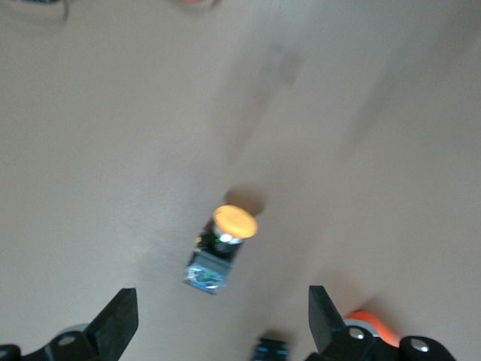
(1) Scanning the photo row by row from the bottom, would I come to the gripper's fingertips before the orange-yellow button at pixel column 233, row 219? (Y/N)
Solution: Y.
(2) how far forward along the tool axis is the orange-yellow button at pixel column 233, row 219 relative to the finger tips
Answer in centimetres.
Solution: About 8.5 cm along the axis.
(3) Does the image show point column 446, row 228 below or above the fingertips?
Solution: Point column 446, row 228 appears above the fingertips in the image.
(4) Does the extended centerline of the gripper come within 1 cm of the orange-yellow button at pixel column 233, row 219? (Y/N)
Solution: N
